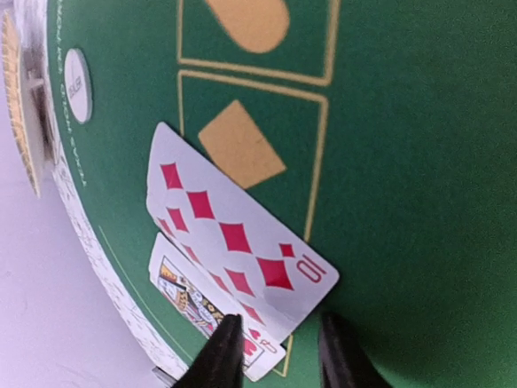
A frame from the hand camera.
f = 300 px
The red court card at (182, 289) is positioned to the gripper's left.
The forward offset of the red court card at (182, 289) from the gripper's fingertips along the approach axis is 45 mm.
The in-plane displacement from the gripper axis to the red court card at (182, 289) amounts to 53 mm to the left and 32 mm down.
